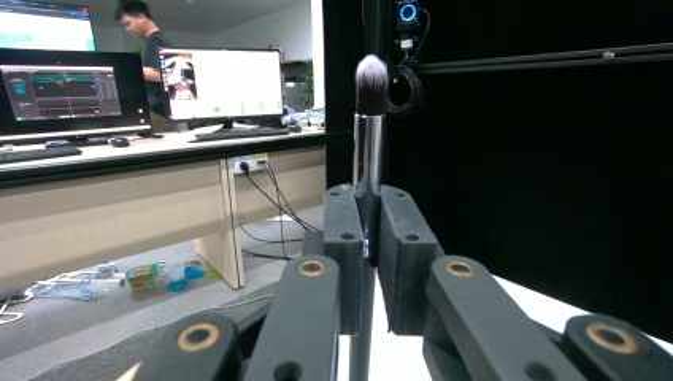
<question>What's the range from the camera to point (410, 259)?</question>
<answer>7.8 cm.</answer>
<question>Less than 200 cm between the lens and point (348, 62)?</question>
<answer>Yep.</answer>
<question>What's the range from the camera to point (488, 291)?</question>
<answer>6.3 cm.</answer>
<question>Given point (181, 70) and point (396, 294), return the one closer to the camera.</question>
<answer>Point (396, 294).</answer>
<question>the depth at point (215, 62)?</question>
<answer>135.4 cm.</answer>
<question>Say the depth of point (256, 92).</question>
<answer>144.2 cm.</answer>
